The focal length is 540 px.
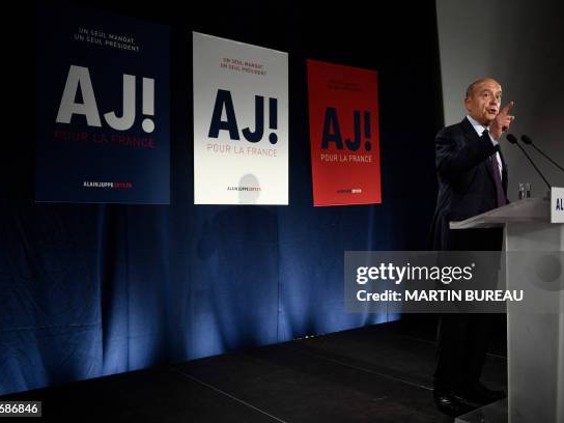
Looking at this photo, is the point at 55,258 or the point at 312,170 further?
the point at 312,170

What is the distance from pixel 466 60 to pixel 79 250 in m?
3.46

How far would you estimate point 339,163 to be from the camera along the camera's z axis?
412 centimetres

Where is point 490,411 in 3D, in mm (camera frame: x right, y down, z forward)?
(826, 789, 2137)

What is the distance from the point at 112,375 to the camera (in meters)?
3.07

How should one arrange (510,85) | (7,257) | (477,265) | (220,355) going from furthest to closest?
(510,85)
(220,355)
(7,257)
(477,265)

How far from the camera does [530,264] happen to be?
177cm

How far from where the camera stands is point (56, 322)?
9.54ft

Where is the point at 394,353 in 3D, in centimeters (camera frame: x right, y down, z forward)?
(75, 94, 360)

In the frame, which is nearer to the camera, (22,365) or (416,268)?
(22,365)

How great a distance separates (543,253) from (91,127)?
2.35m

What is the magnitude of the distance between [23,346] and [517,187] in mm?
3609

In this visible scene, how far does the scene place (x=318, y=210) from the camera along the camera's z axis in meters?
4.07

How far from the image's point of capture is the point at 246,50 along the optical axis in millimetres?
3602

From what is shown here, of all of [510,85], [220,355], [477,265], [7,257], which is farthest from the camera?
[510,85]

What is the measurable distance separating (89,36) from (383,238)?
2701 mm

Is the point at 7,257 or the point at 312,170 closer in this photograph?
the point at 7,257

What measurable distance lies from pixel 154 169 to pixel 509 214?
2.14 m

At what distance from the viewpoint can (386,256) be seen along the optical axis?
14.9ft

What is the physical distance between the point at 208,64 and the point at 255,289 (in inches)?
59.6

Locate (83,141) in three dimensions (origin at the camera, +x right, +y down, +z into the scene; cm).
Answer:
(-108, -38, 297)

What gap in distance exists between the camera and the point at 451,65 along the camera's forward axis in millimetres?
4713

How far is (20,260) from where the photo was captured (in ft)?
9.21
